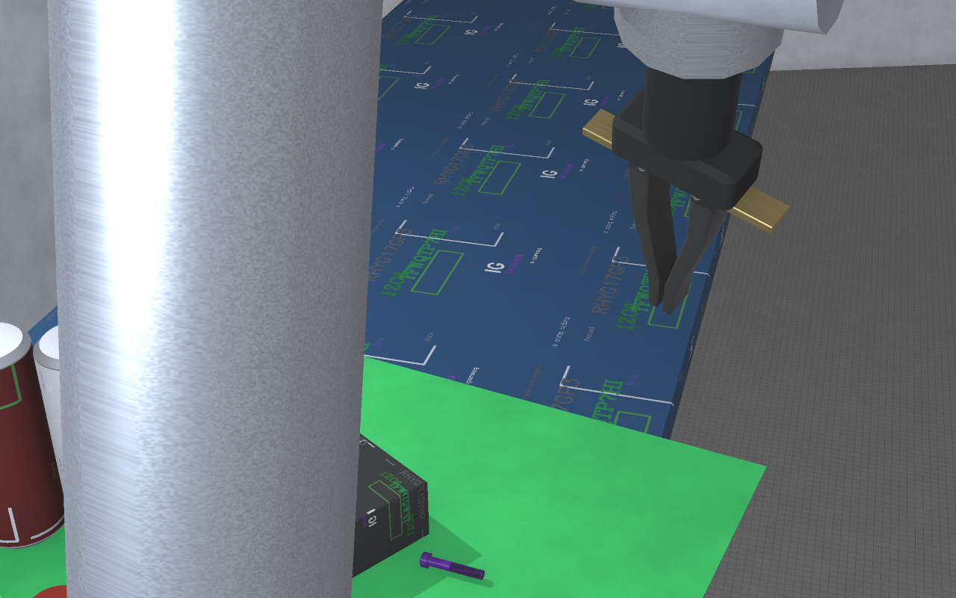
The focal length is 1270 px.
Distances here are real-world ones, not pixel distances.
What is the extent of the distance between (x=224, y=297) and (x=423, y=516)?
1.642 feet

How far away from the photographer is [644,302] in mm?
1028

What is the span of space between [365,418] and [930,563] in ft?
4.960

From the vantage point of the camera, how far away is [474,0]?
1732 mm

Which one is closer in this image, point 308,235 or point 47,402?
point 308,235

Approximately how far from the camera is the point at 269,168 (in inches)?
11.21

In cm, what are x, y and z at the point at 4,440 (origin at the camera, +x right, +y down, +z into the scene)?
(-27.2, 8.1, 73.3)

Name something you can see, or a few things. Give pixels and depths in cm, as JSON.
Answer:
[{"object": "bolt", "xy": [449, 566], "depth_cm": 75.0}]

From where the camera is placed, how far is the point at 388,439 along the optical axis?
0.869m

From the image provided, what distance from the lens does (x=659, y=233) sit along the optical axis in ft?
2.389

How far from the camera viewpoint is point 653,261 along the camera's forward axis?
0.739 m

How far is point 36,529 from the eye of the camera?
0.770 metres

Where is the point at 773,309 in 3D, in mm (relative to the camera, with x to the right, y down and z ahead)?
(653, 24, 2818)

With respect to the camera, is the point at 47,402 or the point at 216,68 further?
the point at 47,402

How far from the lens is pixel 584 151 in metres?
1.289

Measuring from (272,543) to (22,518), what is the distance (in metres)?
0.500

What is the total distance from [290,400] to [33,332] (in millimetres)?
751

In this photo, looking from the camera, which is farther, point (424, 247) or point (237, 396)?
point (424, 247)
